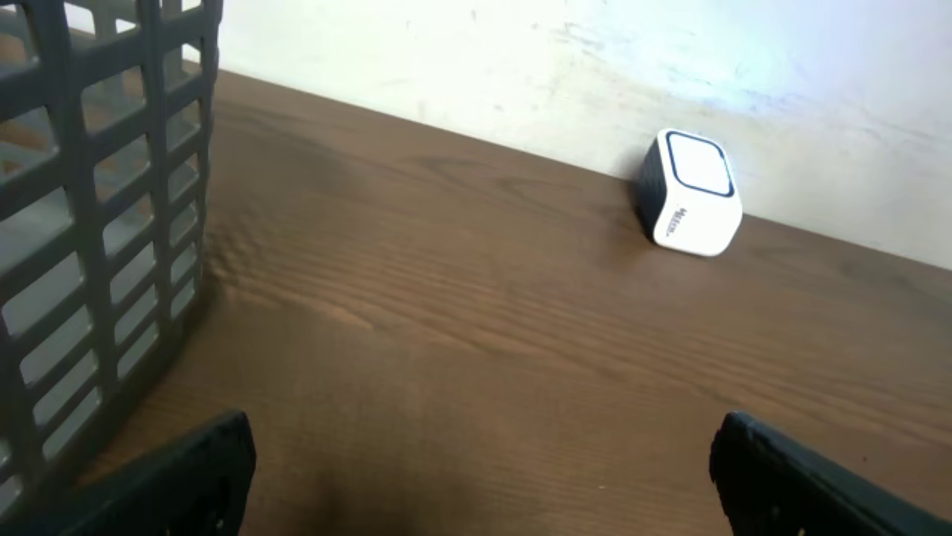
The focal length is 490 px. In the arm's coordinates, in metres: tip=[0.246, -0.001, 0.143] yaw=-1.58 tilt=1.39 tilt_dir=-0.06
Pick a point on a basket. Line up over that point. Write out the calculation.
Basket: at (107, 60)
Where the gripper would land: below the picture
Offset right in the picture ≈ -0.109 m
Offset up in the picture ≈ 0.076 m
Picture right, in the arm's axes = (cos(yaw), sin(yaw)) = (cos(-1.58), sin(-1.58)) = (-0.009, -1.000)
Picture up, in the arm's axes = (-sin(yaw), cos(yaw)) = (1.000, -0.009)
Move = offset right · picture right + offset up · picture up = -0.109 · (-0.009, -1.000) + 0.076 · (1.000, -0.009) = (0.077, 0.108) m
New position = tip + move = (0.246, -0.001) + (0.077, 0.108) = (0.323, 0.107) m
Distance to move = √(0.077² + 0.108²) = 0.133 m
Lined up before the move (within 0.02 m)? 0.133 ≥ 0.02, so no
